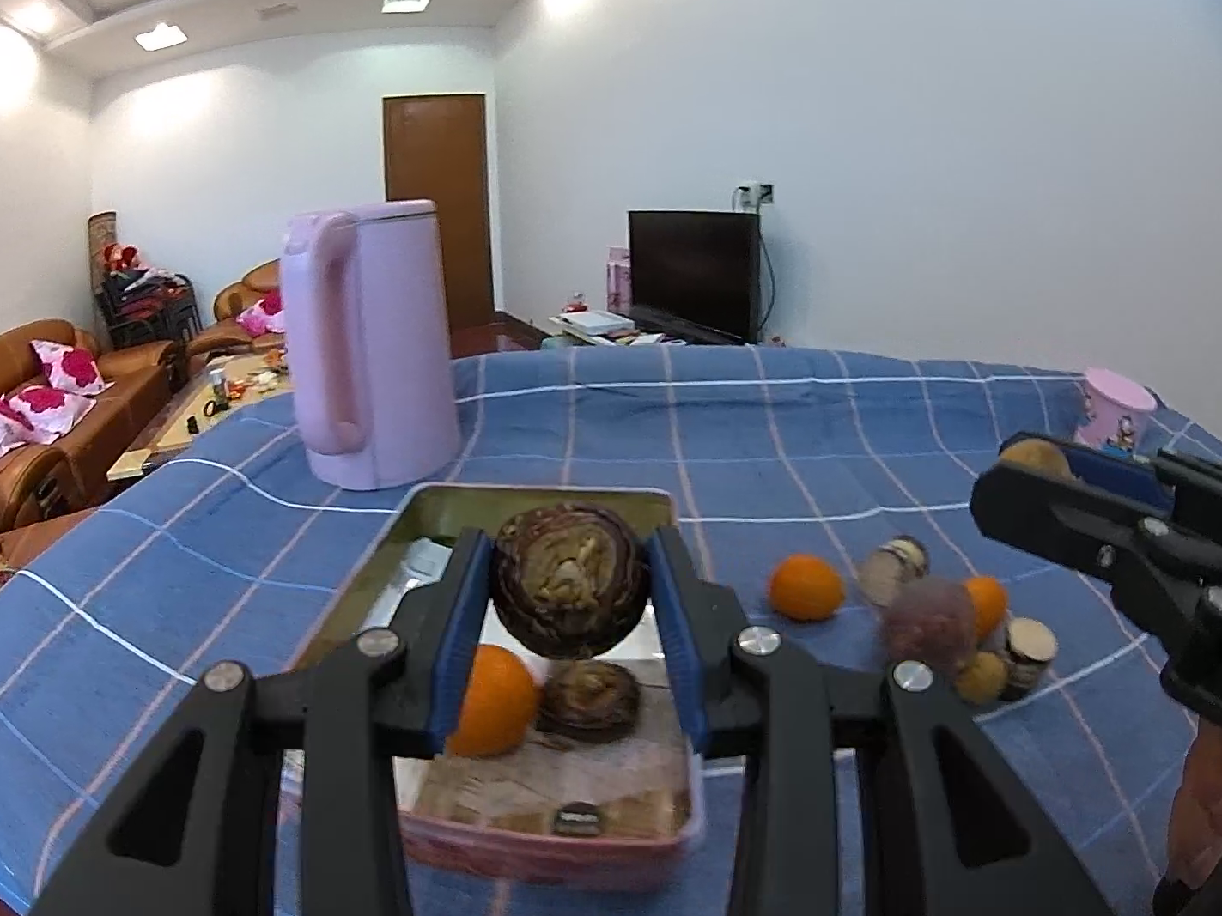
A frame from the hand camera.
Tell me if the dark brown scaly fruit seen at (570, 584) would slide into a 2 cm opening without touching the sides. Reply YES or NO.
NO
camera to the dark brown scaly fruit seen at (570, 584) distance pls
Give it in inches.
4.1 in
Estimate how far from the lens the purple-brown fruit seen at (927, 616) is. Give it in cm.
17.7 cm
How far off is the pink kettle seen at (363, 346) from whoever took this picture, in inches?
13.8 in
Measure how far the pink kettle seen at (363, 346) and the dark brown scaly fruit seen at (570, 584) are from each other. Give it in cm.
29.8 cm
